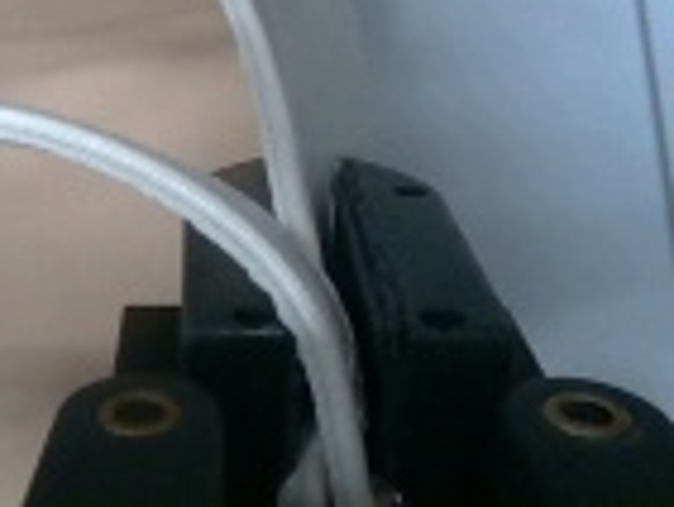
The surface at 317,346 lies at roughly 82 mm from the camera.
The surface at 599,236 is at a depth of 141 mm.
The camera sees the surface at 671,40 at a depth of 142 mm.
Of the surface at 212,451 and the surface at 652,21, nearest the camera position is the surface at 212,451.
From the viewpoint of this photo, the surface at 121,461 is 68 mm away.
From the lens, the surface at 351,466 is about 84 mm away.
